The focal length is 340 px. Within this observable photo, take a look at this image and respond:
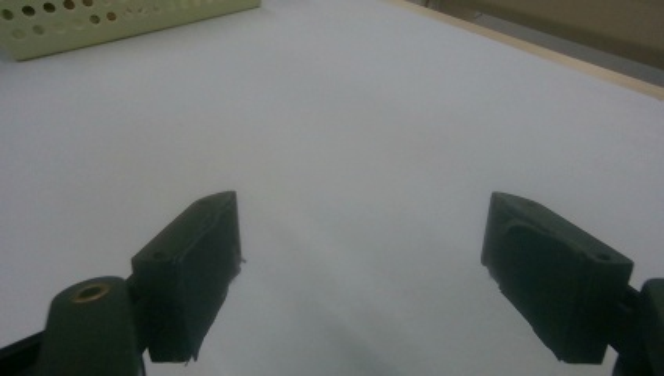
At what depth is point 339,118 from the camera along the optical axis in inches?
10.51

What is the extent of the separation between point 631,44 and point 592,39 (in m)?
0.12

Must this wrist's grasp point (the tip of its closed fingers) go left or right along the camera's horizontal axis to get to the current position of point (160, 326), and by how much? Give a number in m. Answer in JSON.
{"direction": "left", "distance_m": 0.042}

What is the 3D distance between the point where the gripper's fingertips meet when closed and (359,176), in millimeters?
110

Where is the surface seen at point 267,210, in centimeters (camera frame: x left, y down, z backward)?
(3.7, 1.3, -19.7)

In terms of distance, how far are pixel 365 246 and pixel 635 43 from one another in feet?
5.39

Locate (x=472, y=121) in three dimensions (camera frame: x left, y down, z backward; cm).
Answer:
(-11.4, -5.4, -27.6)

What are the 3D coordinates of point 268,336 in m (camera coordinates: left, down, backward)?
(0.027, 0.064, -0.146)

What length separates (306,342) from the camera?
0.15 m

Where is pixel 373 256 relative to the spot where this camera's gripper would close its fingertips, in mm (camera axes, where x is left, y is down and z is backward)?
(-13, 29, -66)

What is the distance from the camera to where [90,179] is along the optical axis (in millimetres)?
205

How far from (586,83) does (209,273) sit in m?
0.41

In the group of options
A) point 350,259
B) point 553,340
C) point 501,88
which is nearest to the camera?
point 553,340

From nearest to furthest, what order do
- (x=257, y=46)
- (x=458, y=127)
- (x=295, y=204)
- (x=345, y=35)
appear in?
(x=295, y=204) → (x=458, y=127) → (x=257, y=46) → (x=345, y=35)

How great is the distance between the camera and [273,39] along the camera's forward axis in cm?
36.3

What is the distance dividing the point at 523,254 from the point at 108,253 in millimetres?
183

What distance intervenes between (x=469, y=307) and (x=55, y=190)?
236 millimetres

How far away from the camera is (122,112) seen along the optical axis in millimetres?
255

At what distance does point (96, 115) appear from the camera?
0.820 feet

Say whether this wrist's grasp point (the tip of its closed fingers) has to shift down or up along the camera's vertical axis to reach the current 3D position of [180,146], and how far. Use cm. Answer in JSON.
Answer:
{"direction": "up", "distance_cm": 3.5}

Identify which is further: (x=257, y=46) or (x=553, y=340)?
(x=257, y=46)

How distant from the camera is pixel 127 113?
253 mm

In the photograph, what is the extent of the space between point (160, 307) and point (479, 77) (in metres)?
0.35

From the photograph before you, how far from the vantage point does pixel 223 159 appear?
0.23m

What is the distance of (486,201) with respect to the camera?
0.21m

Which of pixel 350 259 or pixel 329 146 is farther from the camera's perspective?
pixel 329 146

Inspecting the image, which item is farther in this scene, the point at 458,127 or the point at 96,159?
the point at 458,127
